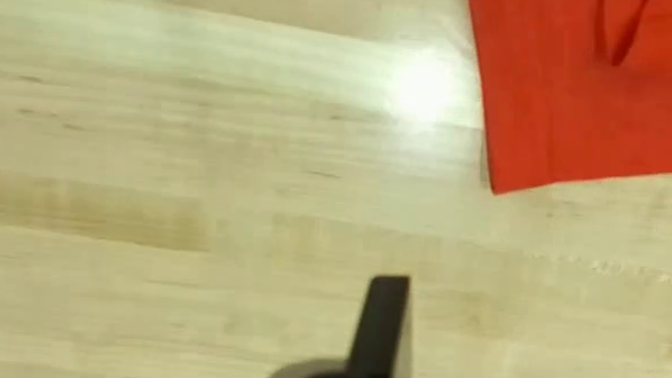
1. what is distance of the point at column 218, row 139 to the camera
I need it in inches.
12.8 in
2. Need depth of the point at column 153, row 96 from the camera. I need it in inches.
12.5 in
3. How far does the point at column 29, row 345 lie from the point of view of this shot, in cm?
39.2 cm
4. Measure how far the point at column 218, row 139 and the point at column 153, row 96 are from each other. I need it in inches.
1.0 in
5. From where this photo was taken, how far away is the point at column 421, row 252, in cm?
34.4 cm
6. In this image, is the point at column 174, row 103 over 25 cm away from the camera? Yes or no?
yes
